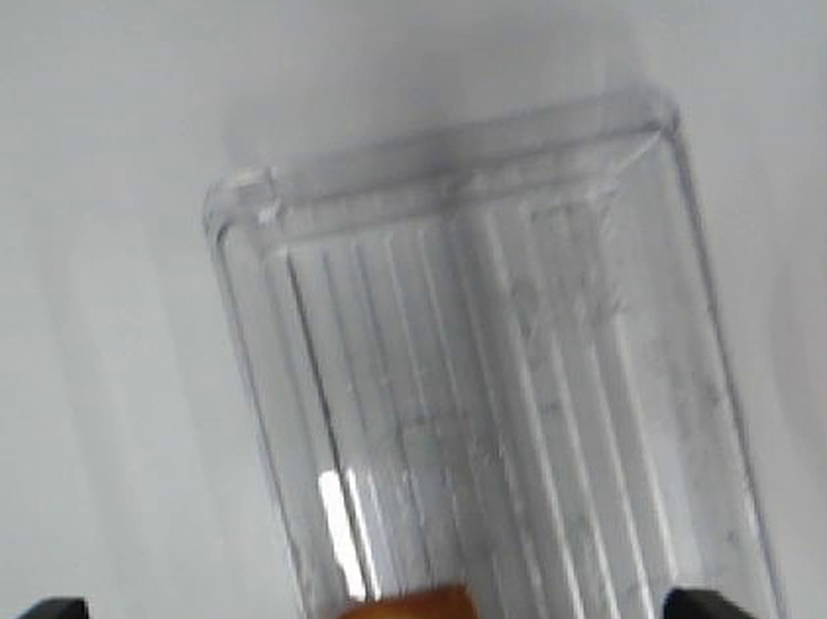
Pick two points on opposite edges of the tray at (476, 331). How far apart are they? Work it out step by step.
True size ≈ 15.1 cm
Edges: (281, 515), (736, 418)
Size in the image = √((736 - 281)² + (515 - 418)²) = 465 px
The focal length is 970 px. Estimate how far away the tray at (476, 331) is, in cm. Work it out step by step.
Distance = focal length × true size / size in the image = 970 × 15.1 / 465 = 31.5 cm
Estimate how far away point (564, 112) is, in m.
0.310
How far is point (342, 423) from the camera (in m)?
0.316
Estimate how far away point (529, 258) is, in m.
0.312
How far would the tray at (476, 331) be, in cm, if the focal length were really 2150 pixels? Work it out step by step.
Distance = focal length × true size / size in the image = 2150 × 15.1 / 465 = 69.8 cm
